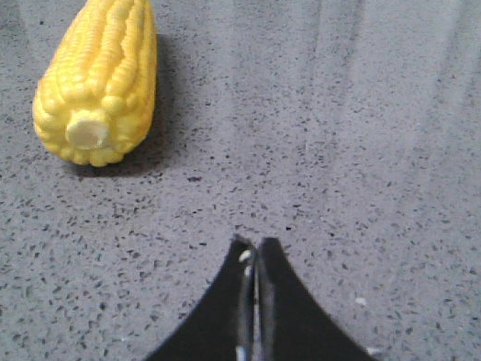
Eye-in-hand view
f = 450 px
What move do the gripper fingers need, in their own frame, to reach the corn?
2.5 inches to the left, then 1.1 inches up, then 3.1 inches forward
